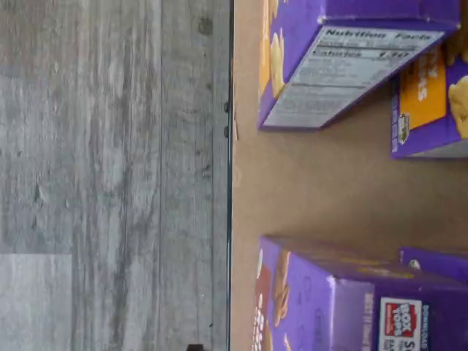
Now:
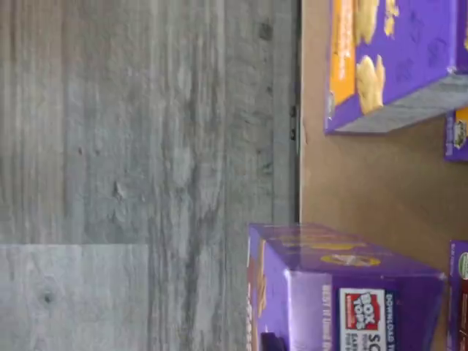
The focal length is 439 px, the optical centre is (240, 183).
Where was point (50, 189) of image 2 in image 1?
out of view
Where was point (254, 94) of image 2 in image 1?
[192, 92]
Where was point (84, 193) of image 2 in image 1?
[3, 197]
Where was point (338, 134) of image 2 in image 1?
[271, 129]
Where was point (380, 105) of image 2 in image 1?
[282, 84]
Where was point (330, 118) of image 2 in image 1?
[259, 111]
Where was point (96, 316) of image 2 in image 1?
[14, 333]
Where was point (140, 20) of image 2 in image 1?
[69, 12]
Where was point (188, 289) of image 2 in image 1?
[117, 303]
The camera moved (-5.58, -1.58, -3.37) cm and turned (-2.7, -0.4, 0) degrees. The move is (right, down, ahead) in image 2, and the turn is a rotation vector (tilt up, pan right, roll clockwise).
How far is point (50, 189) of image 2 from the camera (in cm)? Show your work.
Same point in image 1: out of view, so can't triangulate
Depth by eye ~ 42.6 cm
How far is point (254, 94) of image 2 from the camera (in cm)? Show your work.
Same point in image 1: (192, 92)
Lens distortion: small
With the camera's turn undone = (192, 92) rotated by (2.7, 0.4, 0) degrees = (195, 70)
Disparity in x = 195 - 254 = -59 px
Pixels from centre = 195 - 240 = -45 px
Depth = (focal length * move right - pixels from centre * move ahead) / disparity = (439 * (-5.58) - (-45) * (-3.37)) / (-59) = (-2449.62 - 151.65) / (-59) = -2601.27 / (-59) = 44.1 cm
